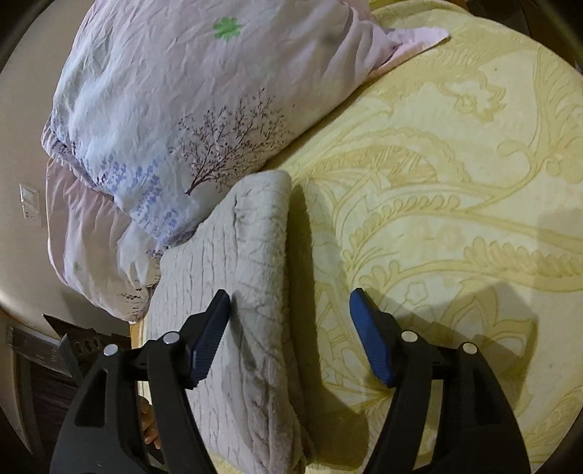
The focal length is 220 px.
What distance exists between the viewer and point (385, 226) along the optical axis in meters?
0.119

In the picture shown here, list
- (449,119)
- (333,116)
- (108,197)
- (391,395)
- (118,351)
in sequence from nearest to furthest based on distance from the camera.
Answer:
(118,351)
(391,395)
(449,119)
(333,116)
(108,197)

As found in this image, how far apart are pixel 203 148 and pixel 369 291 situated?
179 millimetres

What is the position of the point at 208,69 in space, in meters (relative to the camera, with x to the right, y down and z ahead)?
(-0.065, -0.131, 0.131)

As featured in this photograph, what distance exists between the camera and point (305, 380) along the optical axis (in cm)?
11.9

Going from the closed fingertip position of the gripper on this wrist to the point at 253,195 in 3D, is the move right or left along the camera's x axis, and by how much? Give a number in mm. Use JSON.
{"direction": "left", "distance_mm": 28}

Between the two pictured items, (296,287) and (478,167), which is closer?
(478,167)

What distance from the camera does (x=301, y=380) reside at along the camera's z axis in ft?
0.397

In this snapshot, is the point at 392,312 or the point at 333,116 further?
the point at 333,116

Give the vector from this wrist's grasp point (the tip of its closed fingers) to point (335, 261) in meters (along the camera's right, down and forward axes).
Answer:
(0.026, -0.022, 0.006)

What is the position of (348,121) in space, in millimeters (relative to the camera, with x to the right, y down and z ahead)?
(48, -96, 164)

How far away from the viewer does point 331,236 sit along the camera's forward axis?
0.144 metres

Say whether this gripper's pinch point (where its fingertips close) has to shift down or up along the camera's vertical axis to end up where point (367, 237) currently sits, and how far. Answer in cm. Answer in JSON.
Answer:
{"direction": "up", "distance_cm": 3.6}

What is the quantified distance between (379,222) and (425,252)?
1.33 inches

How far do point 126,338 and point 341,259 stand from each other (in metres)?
1.285

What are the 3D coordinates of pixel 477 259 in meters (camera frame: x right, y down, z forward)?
(0.085, 0.010, 0.077)

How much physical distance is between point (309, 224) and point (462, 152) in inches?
4.55

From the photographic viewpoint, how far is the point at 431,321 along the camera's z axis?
0.273ft

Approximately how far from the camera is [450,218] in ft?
0.303

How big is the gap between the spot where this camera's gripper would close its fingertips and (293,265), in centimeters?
3.5

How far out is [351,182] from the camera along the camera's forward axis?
5.74 inches

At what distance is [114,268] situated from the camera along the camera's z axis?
0.354 meters

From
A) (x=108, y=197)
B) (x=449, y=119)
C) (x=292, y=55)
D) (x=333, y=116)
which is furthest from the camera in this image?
(x=108, y=197)

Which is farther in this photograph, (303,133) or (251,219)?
(303,133)

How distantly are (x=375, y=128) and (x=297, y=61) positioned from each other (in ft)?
0.264

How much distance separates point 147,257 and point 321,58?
0.383 metres

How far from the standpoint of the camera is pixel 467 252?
81 mm
